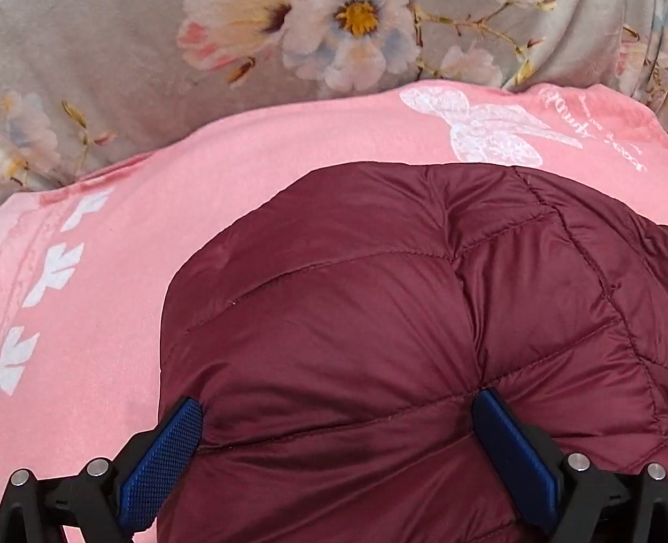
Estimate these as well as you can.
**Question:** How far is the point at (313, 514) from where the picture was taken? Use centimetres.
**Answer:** roughly 7.6 cm

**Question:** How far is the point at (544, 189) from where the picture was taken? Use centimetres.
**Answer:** roughly 13.1 cm

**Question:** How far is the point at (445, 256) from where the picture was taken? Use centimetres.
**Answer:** roughly 12.5 cm

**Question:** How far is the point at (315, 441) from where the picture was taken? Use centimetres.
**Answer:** roughly 9.0 cm

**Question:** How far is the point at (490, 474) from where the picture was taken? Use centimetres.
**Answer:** roughly 7.6 cm

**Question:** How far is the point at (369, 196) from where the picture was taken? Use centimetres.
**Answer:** roughly 14.0 cm

